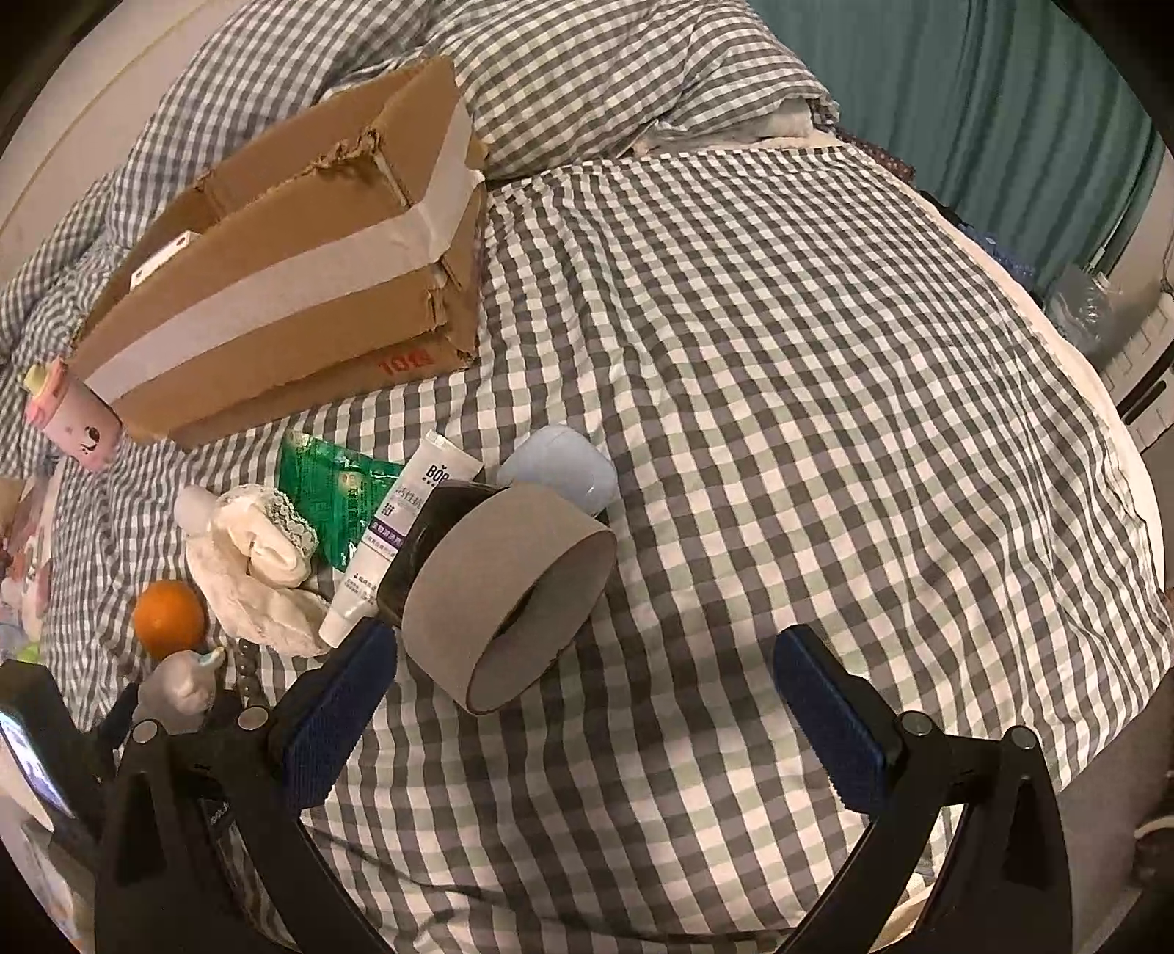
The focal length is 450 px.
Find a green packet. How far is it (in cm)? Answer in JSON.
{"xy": [331, 492], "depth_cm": 18.9}
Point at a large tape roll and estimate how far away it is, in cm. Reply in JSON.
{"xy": [507, 588], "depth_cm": 11.7}
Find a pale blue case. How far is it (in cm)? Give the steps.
Location: (562, 470)
Opposite edges: (515, 449), (617, 482)
Apparent size = √((617 − 515)² + (482 − 449)²) = 107 px
Physical size ≈ 4.7 cm
Depth = focal length × physical size ÷ apparent size = 450 × 4.7 ÷ 107 = 19.8 cm
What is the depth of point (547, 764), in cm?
14.6
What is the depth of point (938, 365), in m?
0.200
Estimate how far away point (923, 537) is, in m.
0.167
